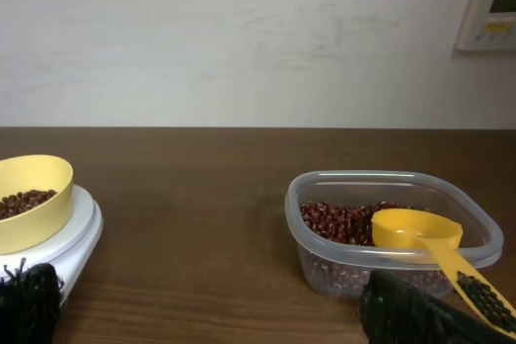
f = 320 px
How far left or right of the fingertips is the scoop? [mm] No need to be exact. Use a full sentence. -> Centering the tool tip on the scoop calls for a sideways translation of 160 mm to the right.
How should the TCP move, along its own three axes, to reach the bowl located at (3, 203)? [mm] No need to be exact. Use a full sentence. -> In the end effector's own frame, reaching the bowl located at (3, 203) takes a move of 230 mm to the left, 109 mm down and 223 mm forward.
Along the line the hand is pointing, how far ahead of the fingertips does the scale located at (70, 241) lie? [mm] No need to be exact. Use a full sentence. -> Projected onto the approach axis, the distance from the fingertips to the scale comes to 180 mm.
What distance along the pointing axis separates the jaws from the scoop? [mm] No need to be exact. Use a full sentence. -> The axial distance from the jaws to the scoop is 120 mm.
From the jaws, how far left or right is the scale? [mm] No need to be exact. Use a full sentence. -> The lateral offset of the scale from the gripper fingertips is 141 mm to the left.
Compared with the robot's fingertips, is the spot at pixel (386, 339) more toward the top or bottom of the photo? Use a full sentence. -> The spot at pixel (386, 339) is nearer the bottom of the photo than the robot's fingertips.
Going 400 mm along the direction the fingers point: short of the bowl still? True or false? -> False
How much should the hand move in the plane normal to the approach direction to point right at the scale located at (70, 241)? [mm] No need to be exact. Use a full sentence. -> Aligning the claw with the scale located at (70, 241) in the gripper's frame takes 141 mm to the left and 125 mm down.
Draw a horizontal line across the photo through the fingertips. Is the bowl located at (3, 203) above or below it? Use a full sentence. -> In the photo, the bowl located at (3, 203) is above the fingertips.
